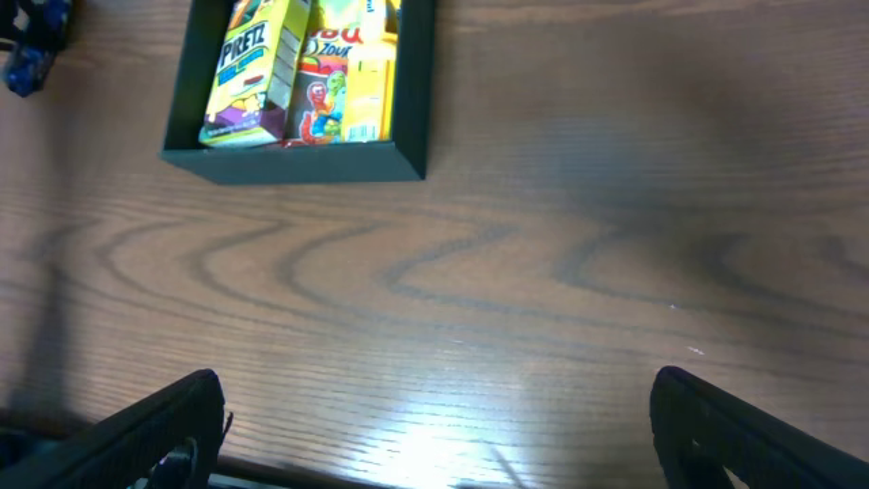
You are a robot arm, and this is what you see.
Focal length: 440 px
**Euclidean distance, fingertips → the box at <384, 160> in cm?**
26.4 cm.

